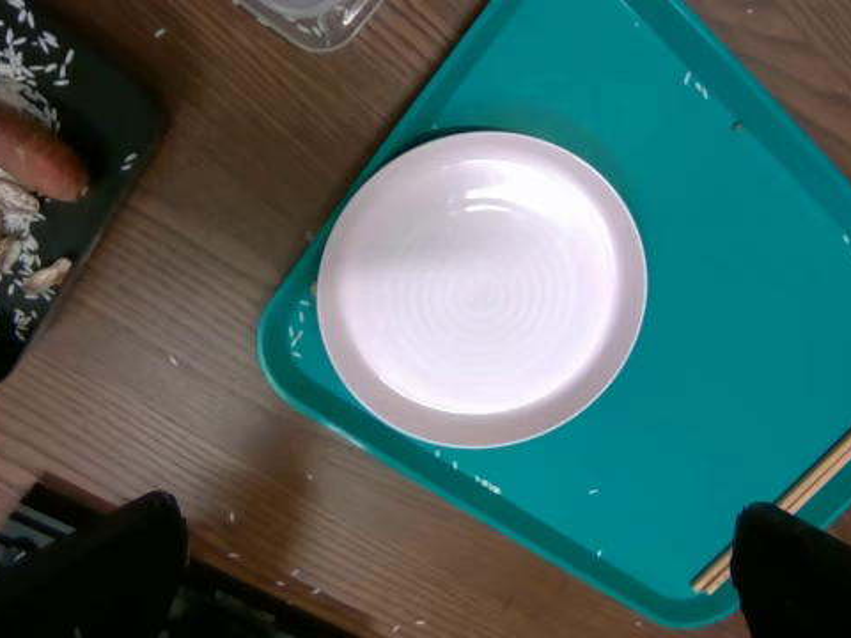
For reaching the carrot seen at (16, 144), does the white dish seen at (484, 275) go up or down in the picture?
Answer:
Up.
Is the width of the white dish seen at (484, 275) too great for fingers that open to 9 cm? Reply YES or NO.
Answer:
YES.
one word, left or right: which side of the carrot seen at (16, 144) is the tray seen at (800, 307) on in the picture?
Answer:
Right.
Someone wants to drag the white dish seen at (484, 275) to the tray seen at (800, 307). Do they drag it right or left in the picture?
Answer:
Right.
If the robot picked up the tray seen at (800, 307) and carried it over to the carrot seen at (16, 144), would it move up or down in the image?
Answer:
Up.
